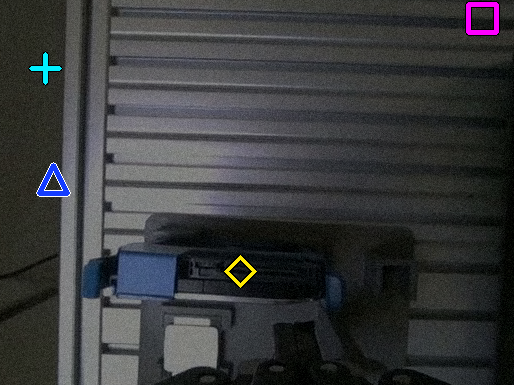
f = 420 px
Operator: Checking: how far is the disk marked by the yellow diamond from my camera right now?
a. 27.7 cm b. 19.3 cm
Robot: b.
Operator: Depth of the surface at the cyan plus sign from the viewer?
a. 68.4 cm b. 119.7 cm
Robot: b.
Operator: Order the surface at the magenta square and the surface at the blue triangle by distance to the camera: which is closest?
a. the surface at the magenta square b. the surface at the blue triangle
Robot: a.
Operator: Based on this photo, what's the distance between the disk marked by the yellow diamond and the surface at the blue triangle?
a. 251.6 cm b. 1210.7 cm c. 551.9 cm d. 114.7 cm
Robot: d.
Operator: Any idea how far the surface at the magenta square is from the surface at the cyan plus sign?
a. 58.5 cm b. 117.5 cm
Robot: b.
